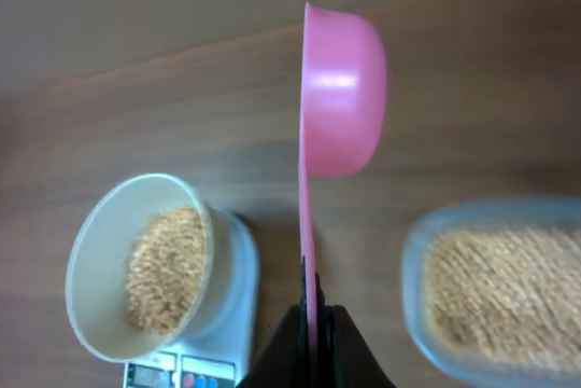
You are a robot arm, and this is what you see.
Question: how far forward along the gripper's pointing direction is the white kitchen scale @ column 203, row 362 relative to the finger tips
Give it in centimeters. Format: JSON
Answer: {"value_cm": 17.4}

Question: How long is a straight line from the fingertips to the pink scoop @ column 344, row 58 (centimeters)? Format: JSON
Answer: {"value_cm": 7.8}

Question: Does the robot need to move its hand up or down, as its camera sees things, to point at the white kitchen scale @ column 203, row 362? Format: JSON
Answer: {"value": "down"}

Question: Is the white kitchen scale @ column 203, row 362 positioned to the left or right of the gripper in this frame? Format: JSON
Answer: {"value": "left"}

